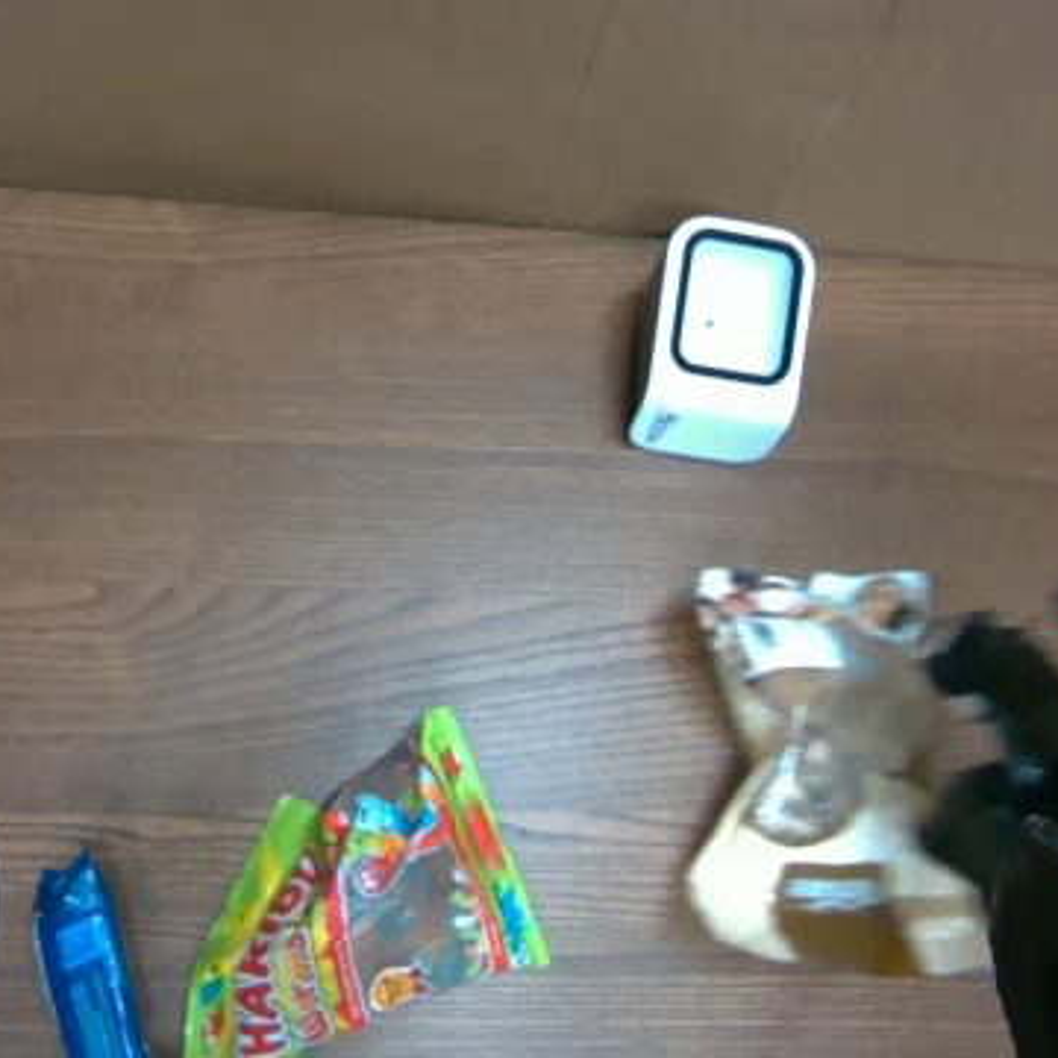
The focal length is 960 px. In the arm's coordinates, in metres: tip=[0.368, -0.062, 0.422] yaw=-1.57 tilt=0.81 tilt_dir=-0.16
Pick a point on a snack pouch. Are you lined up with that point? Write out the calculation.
Snack pouch: pixel (377, 909)
Spot straight below the gripper: (345, 871)
Offset right in the image: about 0.016 m
Offset up in the image: about -0.017 m
Image right, in the arm's axes = (cos(yaw), sin(yaw)) = (cos(-1.57), sin(-1.57)) = (0.001, -1.000)
Image up, in the arm's axes = (-sin(yaw), cos(yaw)) = (1.000, 0.001)
Move = offset right * image right + offset up * image up = 0.016 * (0.001, -1.000) + (-0.017) * (1.000, 0.001) = (-0.017, -0.016) m
Target = tip + move = (0.368, -0.062) + (-0.017, -0.016) = (0.351, -0.078) m
Length of the move = sqrt((-0.017)^2 + (-0.016)^2) = 0.023 m
Lined up (within 0.02 m)? 0.023 >= 0.02, so no
